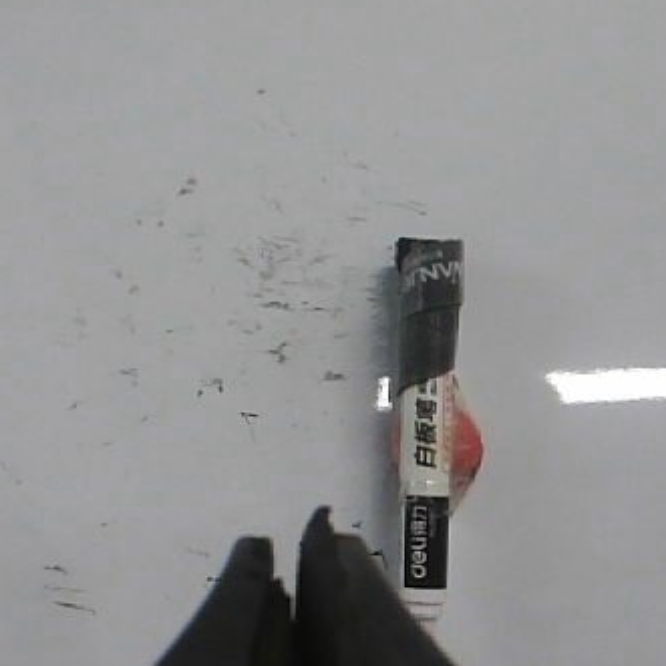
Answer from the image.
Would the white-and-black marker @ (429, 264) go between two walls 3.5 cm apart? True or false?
True.
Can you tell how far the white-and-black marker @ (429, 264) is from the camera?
30 cm, roughly.
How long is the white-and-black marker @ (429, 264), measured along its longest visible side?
Probably 12 cm.
